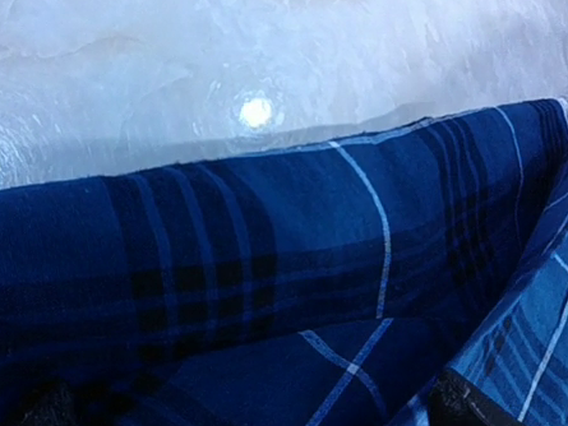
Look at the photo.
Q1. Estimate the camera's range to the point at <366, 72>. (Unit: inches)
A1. 7.1

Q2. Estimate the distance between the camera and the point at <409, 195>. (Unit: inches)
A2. 6.1

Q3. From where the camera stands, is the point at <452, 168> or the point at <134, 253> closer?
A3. point at <134, 253>

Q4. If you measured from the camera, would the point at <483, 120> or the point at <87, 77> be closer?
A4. point at <87, 77>

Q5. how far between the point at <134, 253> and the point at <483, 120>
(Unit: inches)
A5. 6.8

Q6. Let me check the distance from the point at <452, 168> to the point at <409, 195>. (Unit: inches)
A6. 1.3

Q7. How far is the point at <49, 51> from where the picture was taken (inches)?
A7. 4.3

